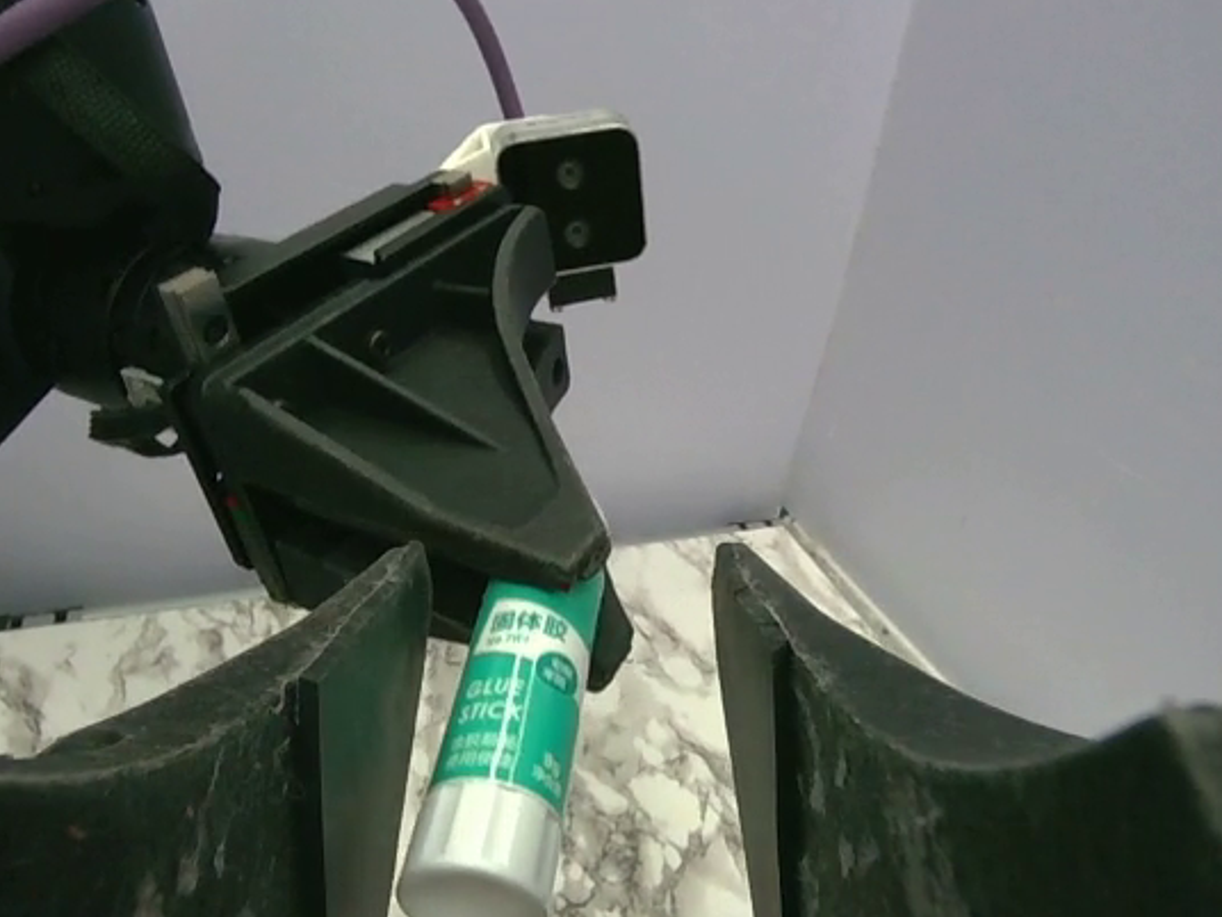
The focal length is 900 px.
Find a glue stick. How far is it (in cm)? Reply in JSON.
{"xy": [477, 881], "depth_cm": 10.7}
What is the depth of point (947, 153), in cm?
69.2
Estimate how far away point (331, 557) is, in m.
0.180
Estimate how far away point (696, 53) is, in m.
0.656
